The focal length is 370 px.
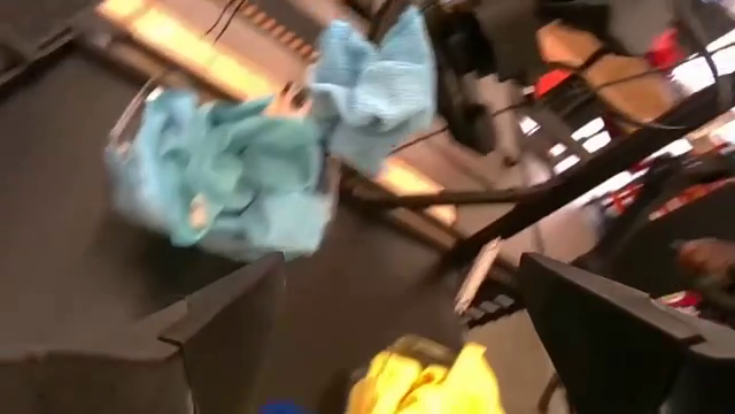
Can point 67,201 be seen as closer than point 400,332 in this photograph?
Yes

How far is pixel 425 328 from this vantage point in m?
0.627

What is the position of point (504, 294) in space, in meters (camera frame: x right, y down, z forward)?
(0.297, 0.186, 0.822)

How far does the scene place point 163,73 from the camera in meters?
0.573

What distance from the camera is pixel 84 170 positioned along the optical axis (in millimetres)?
445

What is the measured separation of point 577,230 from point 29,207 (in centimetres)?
352.2

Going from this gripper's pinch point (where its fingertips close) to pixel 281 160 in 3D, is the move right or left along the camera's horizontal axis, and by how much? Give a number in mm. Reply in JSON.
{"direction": "left", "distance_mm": 103}

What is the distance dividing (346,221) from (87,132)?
1.260 feet

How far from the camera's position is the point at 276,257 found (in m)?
0.103

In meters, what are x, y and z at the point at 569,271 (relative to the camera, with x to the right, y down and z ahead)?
(0.047, 0.015, 0.088)

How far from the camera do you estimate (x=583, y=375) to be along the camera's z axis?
0.265 ft

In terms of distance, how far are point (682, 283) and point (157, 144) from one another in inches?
88.47

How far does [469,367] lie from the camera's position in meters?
0.462

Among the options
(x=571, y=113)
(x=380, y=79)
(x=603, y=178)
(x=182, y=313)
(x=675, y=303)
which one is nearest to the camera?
(x=182, y=313)

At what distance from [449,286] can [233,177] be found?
47.5 cm

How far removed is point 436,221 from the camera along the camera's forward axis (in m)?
0.781

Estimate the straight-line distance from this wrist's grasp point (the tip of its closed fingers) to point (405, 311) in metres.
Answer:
0.535

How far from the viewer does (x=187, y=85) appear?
1.933ft

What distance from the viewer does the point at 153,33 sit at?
59.4 centimetres

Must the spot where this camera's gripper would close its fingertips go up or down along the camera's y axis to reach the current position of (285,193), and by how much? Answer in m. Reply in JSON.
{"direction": "up", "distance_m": 0.037}

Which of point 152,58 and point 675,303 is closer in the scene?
point 152,58

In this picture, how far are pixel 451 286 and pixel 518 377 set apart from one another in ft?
4.983

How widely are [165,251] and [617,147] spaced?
2.056ft

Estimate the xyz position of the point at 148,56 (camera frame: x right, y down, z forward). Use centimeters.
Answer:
(-34.4, -23.8, 57.1)

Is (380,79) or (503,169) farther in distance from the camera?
(503,169)

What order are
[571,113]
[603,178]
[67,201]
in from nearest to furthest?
[67,201], [603,178], [571,113]

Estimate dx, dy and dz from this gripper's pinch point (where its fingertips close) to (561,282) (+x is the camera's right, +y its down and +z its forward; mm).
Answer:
(35, -2, -22)
